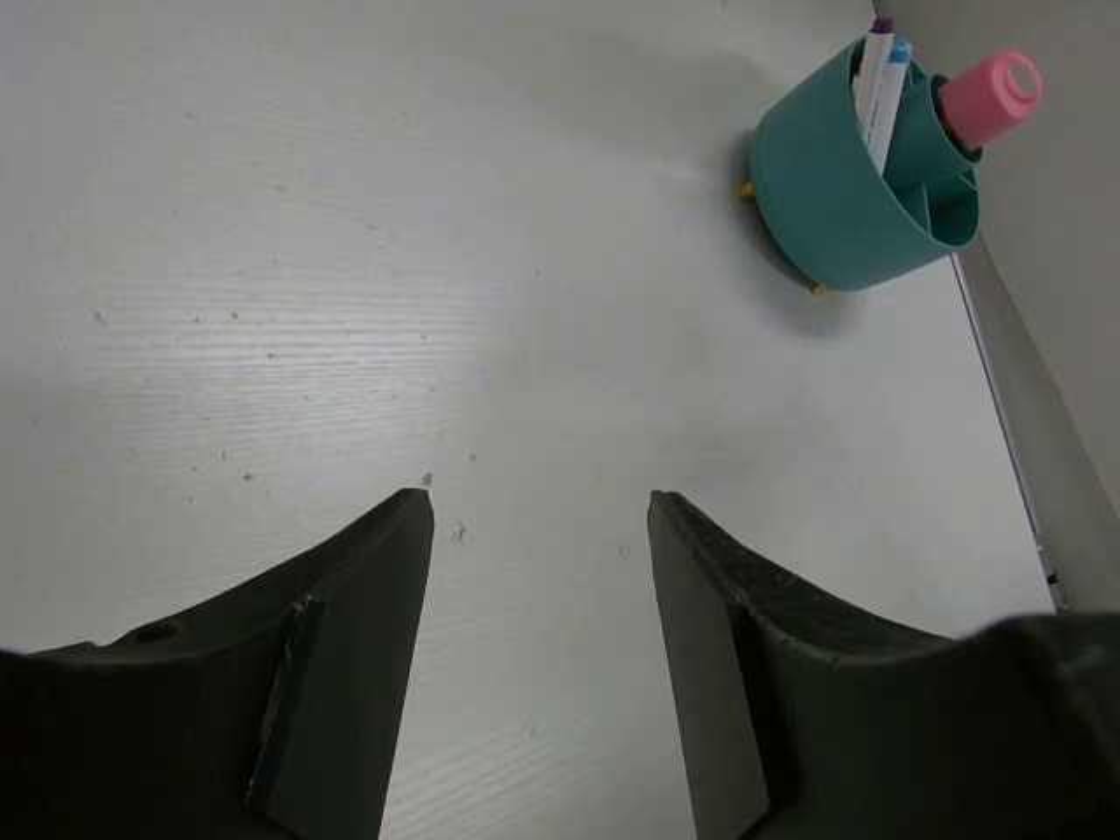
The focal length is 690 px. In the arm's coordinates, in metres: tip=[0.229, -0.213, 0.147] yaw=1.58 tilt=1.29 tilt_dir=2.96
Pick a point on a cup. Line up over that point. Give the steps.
Cup: pixel (840, 193)
Where the gripper would land: (343, 575)
Error right in the picture ≈ 0.249 m
Error up in the picture ≈ 0.236 m
Picture right, in the arm's axes = (cos(yaw), sin(yaw)) = (cos(1.58), sin(1.58)) = (-0.009, 1.000)
Picture up, in the arm's axes = (-sin(yaw), cos(yaw)) = (-1.000, -0.009)
Move = error right · picture right + error up · picture up = 0.249 · (-0.009, 1.000) + 0.236 · (-1.000, -0.009) = (-0.238, 0.247) m
New position = tip + move = (0.229, -0.213) + (-0.238, 0.247) = (-0.009, 0.034) m
Length of the move = √((-0.238)² + 0.247²) = 0.343 m
Lined up before moving (within 0.02 m)? 0.343 ≥ 0.02, so no
